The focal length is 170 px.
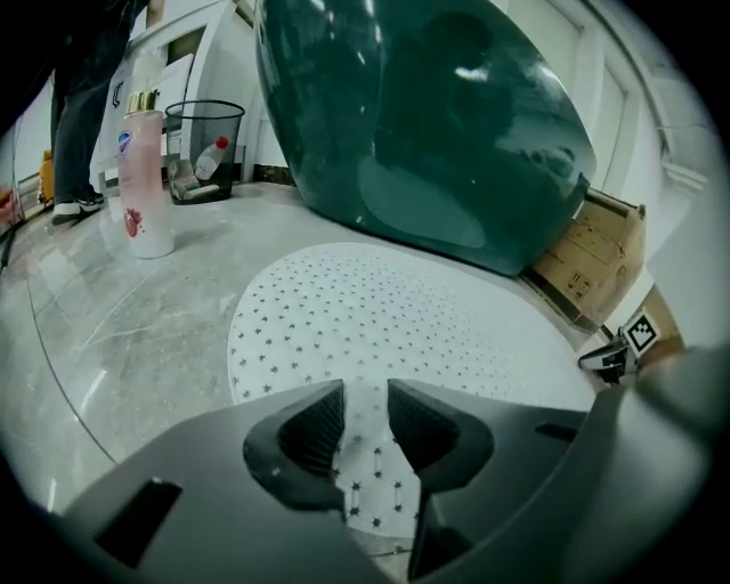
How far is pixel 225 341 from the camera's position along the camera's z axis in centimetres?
10.8

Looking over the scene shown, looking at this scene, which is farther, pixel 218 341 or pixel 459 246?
pixel 459 246

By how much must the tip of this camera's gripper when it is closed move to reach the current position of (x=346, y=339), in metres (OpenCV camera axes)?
(-0.024, -0.013, 0.029)

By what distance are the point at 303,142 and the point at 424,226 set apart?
12.62 inches

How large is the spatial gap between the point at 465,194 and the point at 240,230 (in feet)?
1.484

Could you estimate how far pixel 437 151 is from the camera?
0.257 m

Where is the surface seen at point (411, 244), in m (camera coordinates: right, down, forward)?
(0.112, -0.115, 0.409)

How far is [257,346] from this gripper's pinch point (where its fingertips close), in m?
0.093

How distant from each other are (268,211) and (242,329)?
0.362 metres

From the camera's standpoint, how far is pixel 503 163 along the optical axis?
26.1cm

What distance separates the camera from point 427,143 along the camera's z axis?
248mm

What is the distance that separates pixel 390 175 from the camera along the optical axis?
0.293m

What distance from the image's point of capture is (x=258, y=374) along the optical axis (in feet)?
0.347

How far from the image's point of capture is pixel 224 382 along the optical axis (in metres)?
0.087

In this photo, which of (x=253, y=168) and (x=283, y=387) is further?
(x=253, y=168)

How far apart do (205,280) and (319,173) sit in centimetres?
30.8

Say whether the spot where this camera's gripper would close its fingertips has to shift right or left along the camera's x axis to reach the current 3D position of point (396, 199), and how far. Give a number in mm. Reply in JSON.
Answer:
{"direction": "right", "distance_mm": 55}

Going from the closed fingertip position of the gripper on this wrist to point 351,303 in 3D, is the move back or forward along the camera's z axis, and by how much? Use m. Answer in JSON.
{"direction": "forward", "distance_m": 0.055}

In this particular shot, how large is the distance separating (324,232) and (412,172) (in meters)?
0.211

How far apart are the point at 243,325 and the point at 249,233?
0.687 feet

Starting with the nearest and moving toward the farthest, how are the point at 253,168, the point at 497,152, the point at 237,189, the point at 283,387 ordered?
the point at 283,387 → the point at 497,152 → the point at 237,189 → the point at 253,168

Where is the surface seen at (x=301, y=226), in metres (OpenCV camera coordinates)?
(-0.135, -0.137, 0.339)

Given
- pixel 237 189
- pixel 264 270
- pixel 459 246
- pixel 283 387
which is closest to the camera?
pixel 283 387

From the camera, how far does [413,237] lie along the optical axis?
387 millimetres

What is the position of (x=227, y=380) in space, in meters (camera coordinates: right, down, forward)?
(-0.092, 0.060, 0.089)

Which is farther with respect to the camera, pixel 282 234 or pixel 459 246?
pixel 459 246

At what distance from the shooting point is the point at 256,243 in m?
0.235
